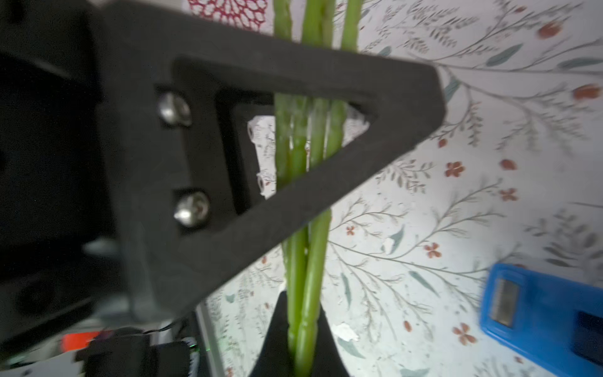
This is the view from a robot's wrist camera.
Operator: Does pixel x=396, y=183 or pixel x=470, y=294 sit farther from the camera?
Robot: pixel x=396, y=183
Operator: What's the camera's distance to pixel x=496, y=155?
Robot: 19.6 centimetres
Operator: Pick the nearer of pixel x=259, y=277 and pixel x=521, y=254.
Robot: pixel x=521, y=254
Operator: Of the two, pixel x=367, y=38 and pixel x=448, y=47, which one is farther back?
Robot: pixel x=367, y=38
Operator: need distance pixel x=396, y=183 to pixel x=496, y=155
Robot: 9.0 centimetres
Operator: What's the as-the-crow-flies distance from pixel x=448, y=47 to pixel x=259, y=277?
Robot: 39.0 centimetres
